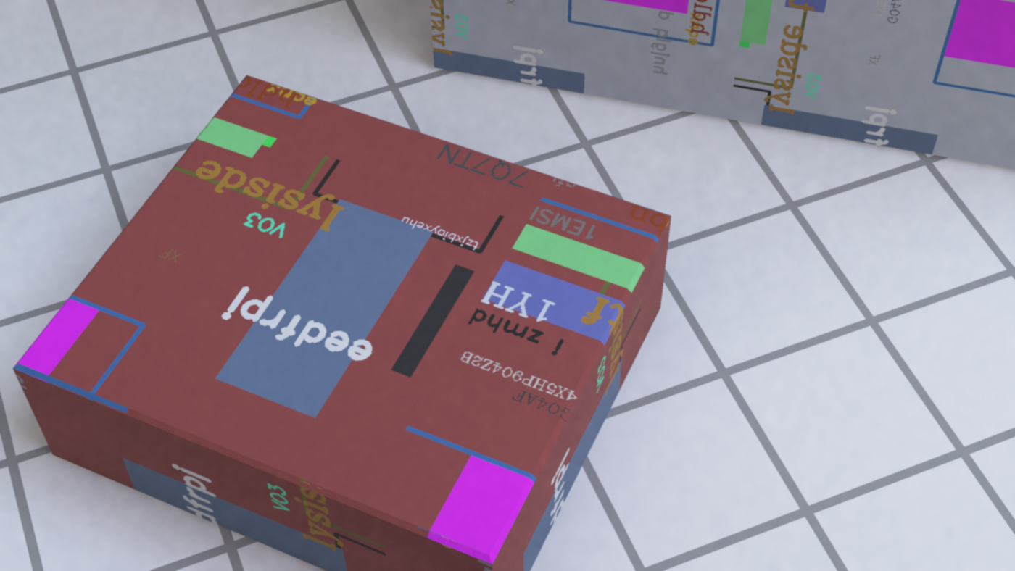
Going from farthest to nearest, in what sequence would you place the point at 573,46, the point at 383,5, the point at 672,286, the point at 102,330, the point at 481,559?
the point at 383,5 > the point at 573,46 > the point at 672,286 > the point at 102,330 > the point at 481,559

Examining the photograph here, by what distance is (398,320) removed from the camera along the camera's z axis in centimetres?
24.5

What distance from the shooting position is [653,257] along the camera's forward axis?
0.257 meters

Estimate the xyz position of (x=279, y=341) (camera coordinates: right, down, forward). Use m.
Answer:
(-0.036, 0.009, 0.243)

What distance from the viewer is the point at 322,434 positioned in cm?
23.2

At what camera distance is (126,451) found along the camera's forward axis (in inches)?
9.70

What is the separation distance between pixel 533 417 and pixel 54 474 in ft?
0.285

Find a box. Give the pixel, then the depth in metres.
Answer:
(352,340), 0.243 metres

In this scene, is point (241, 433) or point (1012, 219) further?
point (1012, 219)

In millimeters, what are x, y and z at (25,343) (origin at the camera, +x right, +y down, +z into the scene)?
(-88, 11, 277)

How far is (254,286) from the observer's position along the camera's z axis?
25.0 cm

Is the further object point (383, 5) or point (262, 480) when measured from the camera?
point (383, 5)

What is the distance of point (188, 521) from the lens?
25.4cm

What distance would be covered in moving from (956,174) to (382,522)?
5.65 inches

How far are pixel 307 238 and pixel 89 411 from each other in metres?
0.046

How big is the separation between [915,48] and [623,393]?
0.280ft

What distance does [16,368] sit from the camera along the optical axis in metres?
0.241

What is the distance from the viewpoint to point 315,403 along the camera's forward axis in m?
0.236
